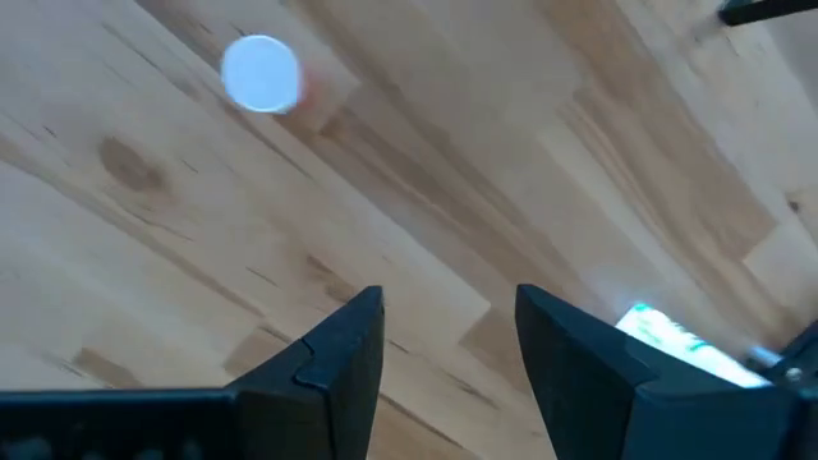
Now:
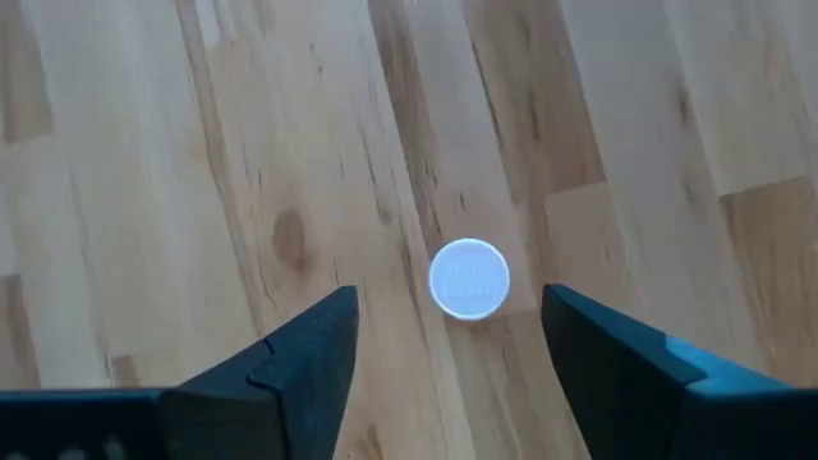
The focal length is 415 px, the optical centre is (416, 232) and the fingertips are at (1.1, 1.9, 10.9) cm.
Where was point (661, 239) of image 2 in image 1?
out of view
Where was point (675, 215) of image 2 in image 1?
out of view
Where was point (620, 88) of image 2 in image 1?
out of view
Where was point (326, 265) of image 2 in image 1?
[176, 165]
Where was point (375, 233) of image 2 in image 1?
[191, 109]
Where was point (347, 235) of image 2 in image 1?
[171, 128]
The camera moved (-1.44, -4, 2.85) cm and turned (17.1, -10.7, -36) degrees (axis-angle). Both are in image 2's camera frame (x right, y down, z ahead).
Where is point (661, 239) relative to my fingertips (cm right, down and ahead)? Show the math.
Match in image 1: out of view, so can't triangulate
Depth by eye ≈ 18.2 cm
Right of the camera ≈ 10.9 cm
Down from the camera ≈ 0.3 cm
From the fingertips = (right, down, depth) − fingertips = (10.9, 0.3, 18.2) − (1.1, 1.9, 10.9) = (9.8, -1.6, 7.3) cm
Between the fingers? no
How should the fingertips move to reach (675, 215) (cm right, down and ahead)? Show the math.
Match in image 1: out of view, so can't triangulate
Depth by eye ≈ 18.2 cm
Right of the camera = (x − centre x) × depth ÷ focal length = (675 − 416) × 18.2 ÷ 415 = 11.4 cm
Down from the camera = (y − centre y) × depth ÷ focal length = (215 − 232) × 18.2 ÷ 415 = -0.7 cm
From the fingertips = (right, down, depth) − fingertips = (11.4, -0.7, 18.2) − (1.1, 1.9, 10.9) = (10.3, -2.6, 7.3) cm
Between the fingers? no
